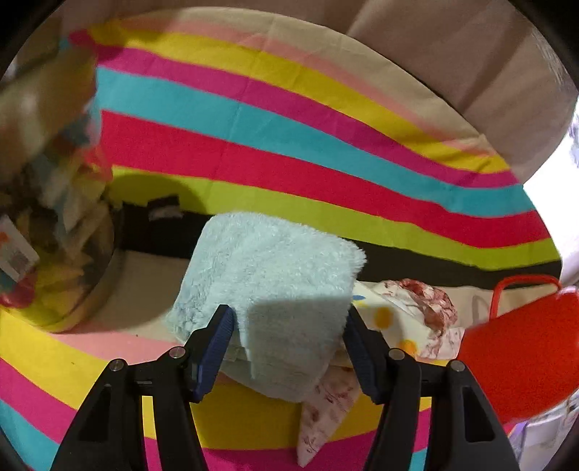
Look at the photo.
What's the camera depth reading for the spot at pixel (x=257, y=387)?
Answer:
I'd say 112 mm.
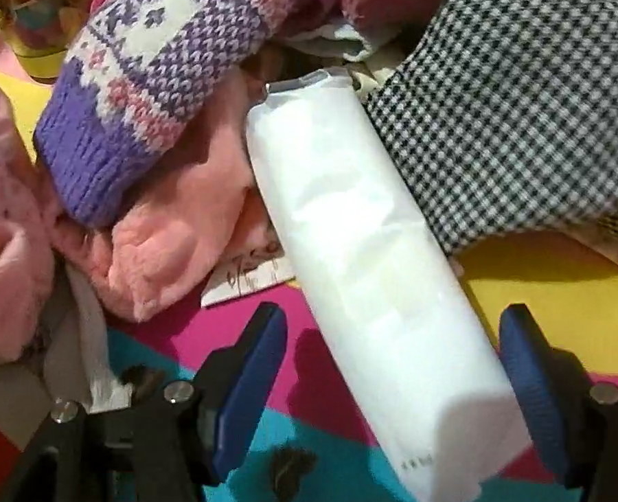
What's the camera depth reading for the spot at pixel (x=261, y=12)?
Answer:
I'd say 117 mm.
